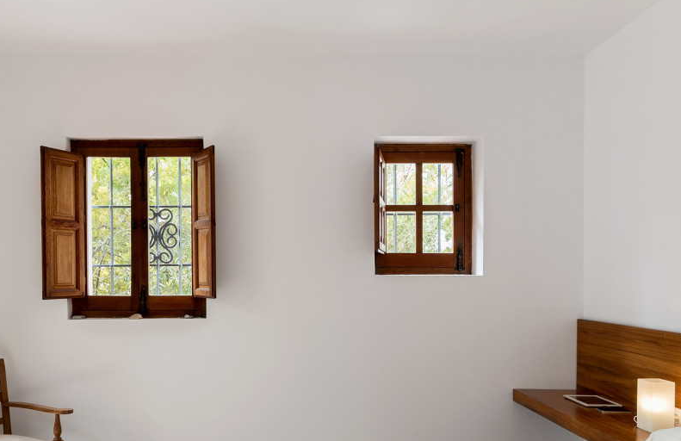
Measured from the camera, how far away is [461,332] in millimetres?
3921

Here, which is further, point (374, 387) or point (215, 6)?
point (374, 387)

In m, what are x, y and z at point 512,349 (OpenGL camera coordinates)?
(1.10, -0.86, -3.97)

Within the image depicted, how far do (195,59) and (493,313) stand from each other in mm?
2587

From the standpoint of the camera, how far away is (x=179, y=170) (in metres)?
3.77

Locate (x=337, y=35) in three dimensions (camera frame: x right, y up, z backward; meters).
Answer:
(-0.05, 1.09, -3.53)

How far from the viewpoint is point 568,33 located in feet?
12.3

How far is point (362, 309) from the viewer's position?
3.81 meters

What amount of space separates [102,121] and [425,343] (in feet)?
8.49

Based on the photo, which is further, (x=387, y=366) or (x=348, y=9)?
(x=387, y=366)

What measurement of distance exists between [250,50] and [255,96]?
28 centimetres

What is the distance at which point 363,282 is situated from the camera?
3830 mm

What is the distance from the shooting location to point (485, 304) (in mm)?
3965

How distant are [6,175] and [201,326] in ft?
5.36

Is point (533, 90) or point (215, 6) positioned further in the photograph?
point (533, 90)

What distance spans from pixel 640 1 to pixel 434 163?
139 cm

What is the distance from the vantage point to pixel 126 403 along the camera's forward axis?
3.48 m

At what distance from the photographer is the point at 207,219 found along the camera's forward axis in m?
3.47

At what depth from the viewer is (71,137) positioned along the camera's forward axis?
356cm

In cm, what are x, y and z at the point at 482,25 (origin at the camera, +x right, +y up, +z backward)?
(78, 111, -356)

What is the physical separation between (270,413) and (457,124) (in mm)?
2278
